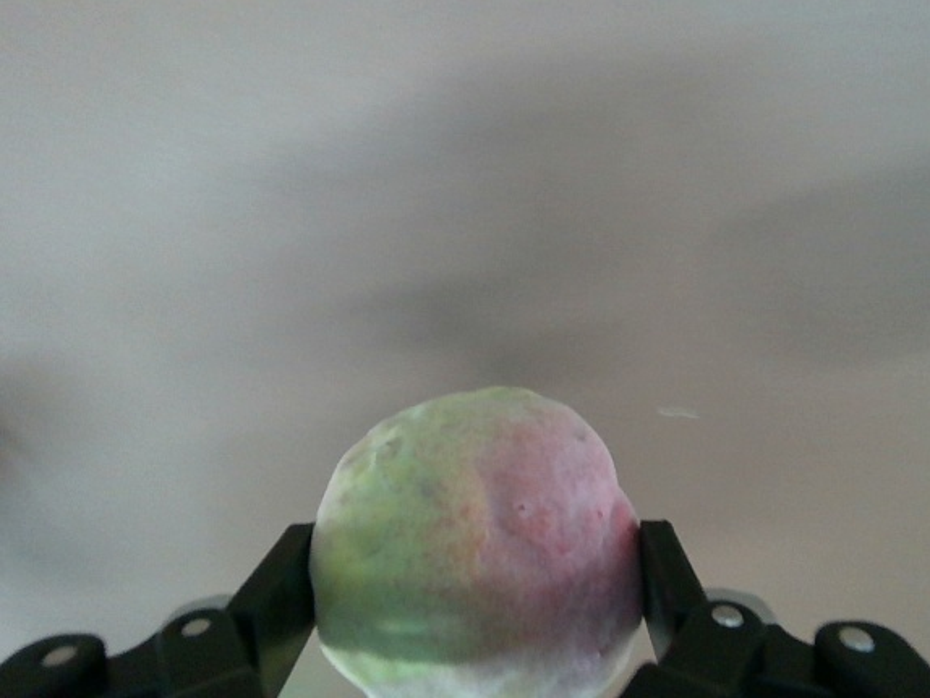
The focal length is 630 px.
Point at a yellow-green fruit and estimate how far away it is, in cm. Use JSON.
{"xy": [473, 553], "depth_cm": 11.1}
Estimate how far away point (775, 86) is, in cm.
24.2
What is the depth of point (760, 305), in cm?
28.0
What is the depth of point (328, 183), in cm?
31.2
